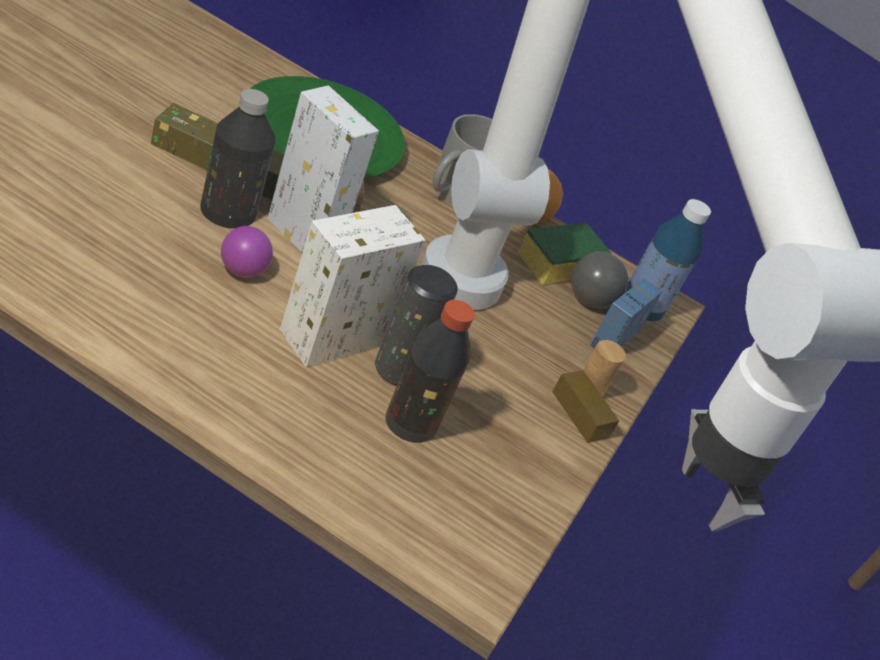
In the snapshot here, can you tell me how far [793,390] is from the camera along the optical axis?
0.800 meters

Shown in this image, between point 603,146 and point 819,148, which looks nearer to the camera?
point 819,148

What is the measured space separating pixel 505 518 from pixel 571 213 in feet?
6.271

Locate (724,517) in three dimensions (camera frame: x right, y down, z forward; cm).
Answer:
(21.9, 14.5, 88.1)

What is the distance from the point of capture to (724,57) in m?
0.863

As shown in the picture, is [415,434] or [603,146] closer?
[415,434]

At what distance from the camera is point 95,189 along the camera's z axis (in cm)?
129.8

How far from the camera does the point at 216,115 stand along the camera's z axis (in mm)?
1473

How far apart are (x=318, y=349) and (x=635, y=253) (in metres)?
1.853

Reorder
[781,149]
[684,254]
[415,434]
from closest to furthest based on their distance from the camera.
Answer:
[781,149] < [415,434] < [684,254]

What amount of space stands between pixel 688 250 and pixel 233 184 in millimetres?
540

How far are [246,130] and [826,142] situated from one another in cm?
290.0

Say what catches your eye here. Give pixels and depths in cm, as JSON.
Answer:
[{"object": "box", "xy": [321, 163], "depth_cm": 125.1}, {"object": "block", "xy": [585, 406], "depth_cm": 124.3}]

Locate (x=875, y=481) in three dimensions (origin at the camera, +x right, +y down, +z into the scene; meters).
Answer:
(0.976, 0.340, 2.559)

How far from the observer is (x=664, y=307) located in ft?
4.686

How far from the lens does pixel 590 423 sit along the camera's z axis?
123.7 centimetres

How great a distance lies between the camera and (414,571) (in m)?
1.054

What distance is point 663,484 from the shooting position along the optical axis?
7.691ft
